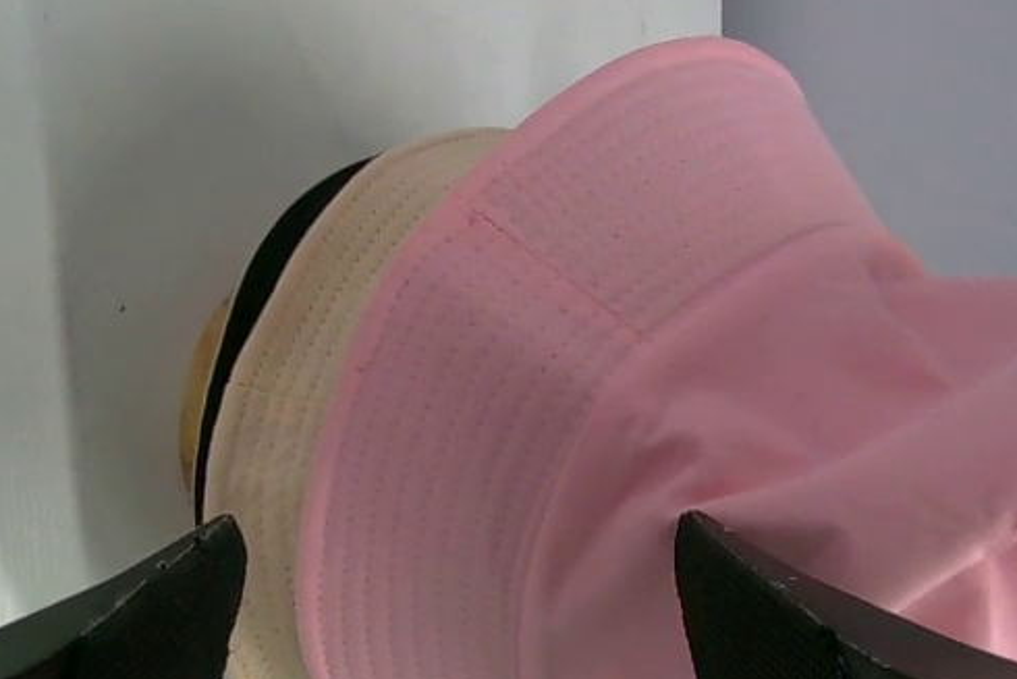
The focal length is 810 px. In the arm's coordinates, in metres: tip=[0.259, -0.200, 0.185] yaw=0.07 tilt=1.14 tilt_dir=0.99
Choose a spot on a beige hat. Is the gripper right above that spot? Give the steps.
Beige hat: at (258, 455)
Where the gripper would land: (22, 469)
Gap right in the picture ≈ 0.021 m
Gap up in the picture ≈ 0.008 m
Picture right, in the arm's axes = (cos(yaw), sin(yaw)) = (cos(0.07), sin(0.07)) = (0.998, 0.070)
Picture up, in the arm's axes = (-sin(yaw), cos(yaw)) = (-0.070, 0.998)
Move = gap right * picture right + gap up * picture up = 0.021 * (0.998, 0.070) + 0.008 * (-0.070, 0.998) = (0.020, 0.009) m
Target = tip + move = (0.259, -0.200) + (0.020, 0.009) = (0.279, -0.191) m
Distance to move = sqrt(0.020^2 + 0.009^2) = 0.022 m
Lined up (within 0.02 m)? 0.022 >= 0.02, so no
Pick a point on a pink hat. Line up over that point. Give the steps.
Pink hat: at (658, 316)
Where the gripper would land: (22, 469)
Gap right in the picture ≈ 0.048 m
Gap up in the picture ≈ 0.041 m
Picture right, in the arm's axes = (cos(yaw), sin(yaw)) = (cos(0.07), sin(0.07)) = (0.998, 0.070)
Picture up, in the arm's axes = (-sin(yaw), cos(yaw)) = (-0.070, 0.998)
Move = gap right * picture right + gap up * picture up = 0.048 * (0.998, 0.070) + 0.041 * (-0.070, 0.998) = (0.045, 0.044) m
Target = tip + move = (0.259, -0.200) + (0.045, 0.044) = (0.304, -0.156) m
Distance to move = sqrt(0.045^2 + 0.044^2) = 0.063 m
Lined up before the move (within 0.02 m)? 0.063 >= 0.02, so no
